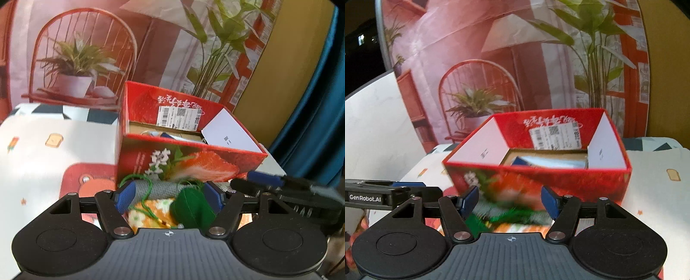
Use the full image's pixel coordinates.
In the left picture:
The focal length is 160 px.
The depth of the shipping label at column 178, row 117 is 0.427 m.
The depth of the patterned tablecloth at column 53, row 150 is 0.241 m.
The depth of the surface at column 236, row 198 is 0.090 m.
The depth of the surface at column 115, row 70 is 0.490 m.
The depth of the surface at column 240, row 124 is 0.381 m.
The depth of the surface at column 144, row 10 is 0.384 m.
